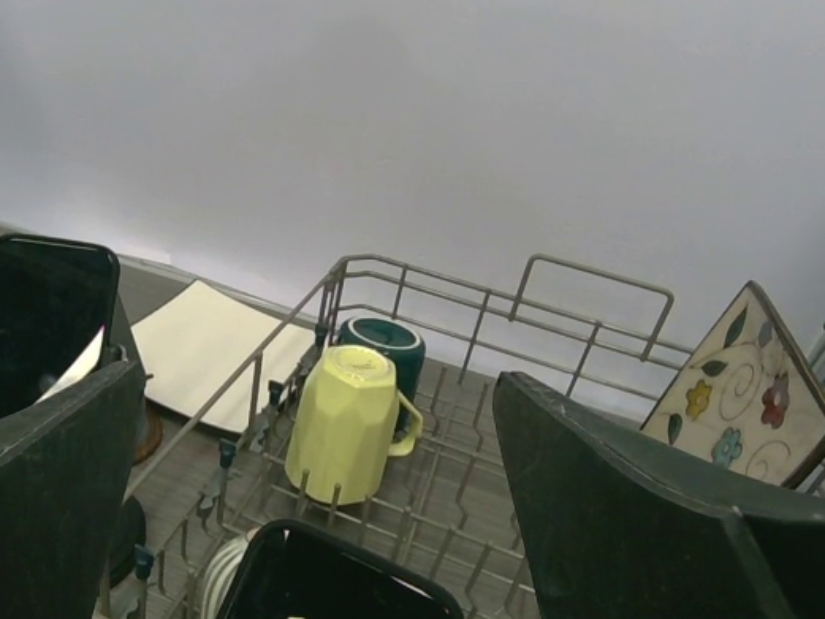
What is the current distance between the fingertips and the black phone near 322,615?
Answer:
9.3 cm.
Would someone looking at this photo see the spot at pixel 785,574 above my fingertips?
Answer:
No.
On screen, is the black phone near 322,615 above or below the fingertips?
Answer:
Below.
